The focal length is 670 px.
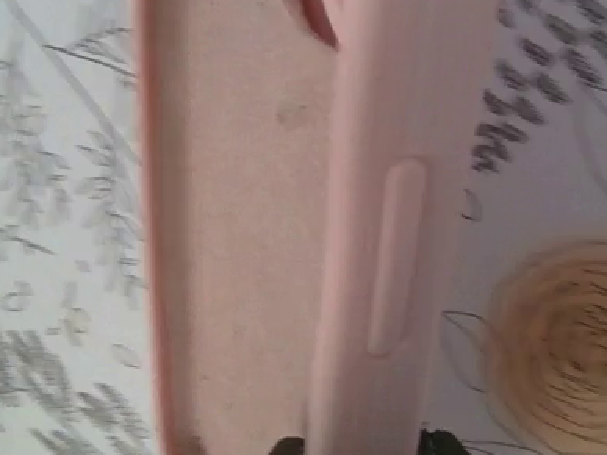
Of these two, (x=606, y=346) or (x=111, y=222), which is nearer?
(x=606, y=346)

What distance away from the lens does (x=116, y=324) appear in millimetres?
162

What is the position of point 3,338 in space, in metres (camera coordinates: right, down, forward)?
(-0.079, 0.029, 0.184)

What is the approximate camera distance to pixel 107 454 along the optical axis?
170mm

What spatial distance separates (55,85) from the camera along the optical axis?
16.3cm

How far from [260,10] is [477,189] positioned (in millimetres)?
54

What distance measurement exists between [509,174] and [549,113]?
12 millimetres

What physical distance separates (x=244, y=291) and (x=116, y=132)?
48 mm

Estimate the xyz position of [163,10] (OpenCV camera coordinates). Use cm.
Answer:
(-2.9, -4.5, 14.3)

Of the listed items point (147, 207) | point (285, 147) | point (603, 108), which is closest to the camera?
point (603, 108)

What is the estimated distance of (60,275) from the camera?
0.558 ft

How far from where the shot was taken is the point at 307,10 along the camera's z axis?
0.122 m

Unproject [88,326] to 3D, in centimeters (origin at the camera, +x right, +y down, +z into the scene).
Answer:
(-5.2, 2.4, 16.7)

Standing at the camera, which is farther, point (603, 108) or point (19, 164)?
point (19, 164)

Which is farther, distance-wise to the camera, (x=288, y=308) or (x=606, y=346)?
(x=288, y=308)

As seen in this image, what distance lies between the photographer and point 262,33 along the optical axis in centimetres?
13.0

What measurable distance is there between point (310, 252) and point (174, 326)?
4.2cm

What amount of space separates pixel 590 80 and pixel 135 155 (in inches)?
3.81

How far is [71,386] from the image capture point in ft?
0.568

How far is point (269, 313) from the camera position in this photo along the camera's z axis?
5.35 inches

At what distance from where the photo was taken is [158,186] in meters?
0.150

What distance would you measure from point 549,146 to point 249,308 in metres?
0.067

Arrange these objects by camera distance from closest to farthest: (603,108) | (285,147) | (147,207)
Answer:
1. (603,108)
2. (285,147)
3. (147,207)
